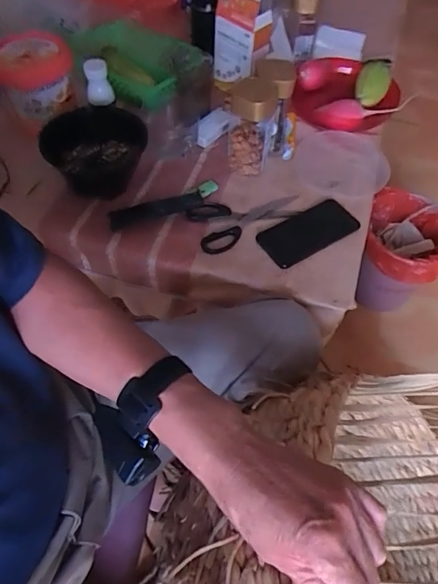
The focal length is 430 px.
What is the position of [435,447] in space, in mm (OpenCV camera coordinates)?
(345, 248, 680)

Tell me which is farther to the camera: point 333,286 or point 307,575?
point 333,286

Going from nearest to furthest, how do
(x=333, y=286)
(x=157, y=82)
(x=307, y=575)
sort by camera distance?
1. (x=307, y=575)
2. (x=333, y=286)
3. (x=157, y=82)

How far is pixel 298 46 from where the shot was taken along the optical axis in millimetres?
945

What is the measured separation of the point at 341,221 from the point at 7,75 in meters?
0.60

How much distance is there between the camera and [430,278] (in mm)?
947

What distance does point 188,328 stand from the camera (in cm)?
56.2

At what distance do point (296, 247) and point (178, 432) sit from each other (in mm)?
405

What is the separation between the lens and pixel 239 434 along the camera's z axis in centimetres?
33.7

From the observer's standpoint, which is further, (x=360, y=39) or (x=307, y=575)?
(x=360, y=39)

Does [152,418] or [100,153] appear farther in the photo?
[100,153]

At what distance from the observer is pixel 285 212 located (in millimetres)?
712

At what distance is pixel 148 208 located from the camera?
26.59 inches

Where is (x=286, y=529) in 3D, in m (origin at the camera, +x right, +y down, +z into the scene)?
(0.046, 0.160, 0.288)

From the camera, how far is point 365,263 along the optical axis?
38.16 inches

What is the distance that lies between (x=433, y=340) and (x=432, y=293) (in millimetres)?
165

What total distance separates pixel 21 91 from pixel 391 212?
84.3 centimetres

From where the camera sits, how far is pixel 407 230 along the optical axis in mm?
1063

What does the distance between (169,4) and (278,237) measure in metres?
0.73

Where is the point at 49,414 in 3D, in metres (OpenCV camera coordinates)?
(-0.167, 0.121, 0.422)

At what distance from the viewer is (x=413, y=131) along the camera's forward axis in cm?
147.1

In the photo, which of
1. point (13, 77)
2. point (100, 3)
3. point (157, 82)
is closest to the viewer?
point (13, 77)

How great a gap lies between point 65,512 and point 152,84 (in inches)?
29.28
